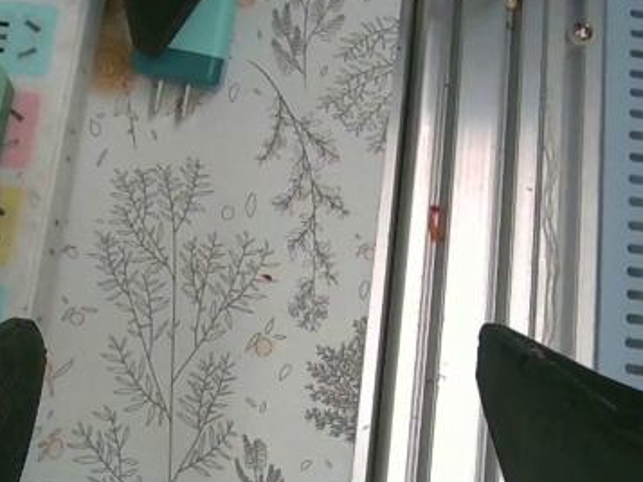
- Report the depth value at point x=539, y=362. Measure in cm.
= 12.0
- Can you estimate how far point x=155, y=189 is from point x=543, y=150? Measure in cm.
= 18.3
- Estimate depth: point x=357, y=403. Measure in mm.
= 309
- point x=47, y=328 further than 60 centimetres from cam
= No.
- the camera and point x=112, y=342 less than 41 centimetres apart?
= Yes.
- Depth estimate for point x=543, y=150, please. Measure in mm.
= 346
